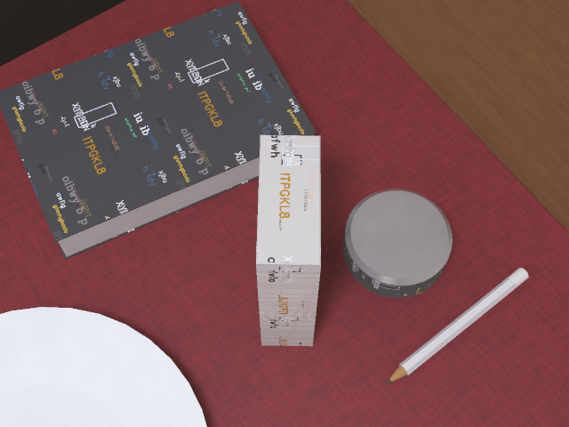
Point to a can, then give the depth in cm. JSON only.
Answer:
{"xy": [396, 243], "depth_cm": 67.0}

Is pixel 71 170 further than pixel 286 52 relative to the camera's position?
No

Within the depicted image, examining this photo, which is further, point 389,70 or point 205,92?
point 389,70

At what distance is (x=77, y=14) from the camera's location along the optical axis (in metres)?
1.04

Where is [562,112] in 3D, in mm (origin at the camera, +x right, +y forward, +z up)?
(498, 1531, 181)

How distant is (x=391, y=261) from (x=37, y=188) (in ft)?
0.95

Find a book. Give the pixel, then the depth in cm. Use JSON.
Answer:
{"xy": [149, 126], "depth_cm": 71.8}

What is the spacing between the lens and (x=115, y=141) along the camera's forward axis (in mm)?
711

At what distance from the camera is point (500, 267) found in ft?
2.29

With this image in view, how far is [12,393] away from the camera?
0.65 metres

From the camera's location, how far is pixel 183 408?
2.056ft

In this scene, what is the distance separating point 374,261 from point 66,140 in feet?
0.90

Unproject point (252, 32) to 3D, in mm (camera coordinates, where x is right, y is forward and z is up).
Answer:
(-28, 763, 161)

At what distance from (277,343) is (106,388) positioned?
0.441 feet

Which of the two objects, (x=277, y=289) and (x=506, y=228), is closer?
(x=277, y=289)

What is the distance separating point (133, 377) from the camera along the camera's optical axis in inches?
25.34

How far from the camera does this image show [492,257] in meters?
0.70

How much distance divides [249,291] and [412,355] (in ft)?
0.45

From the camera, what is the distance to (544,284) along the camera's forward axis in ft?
2.27
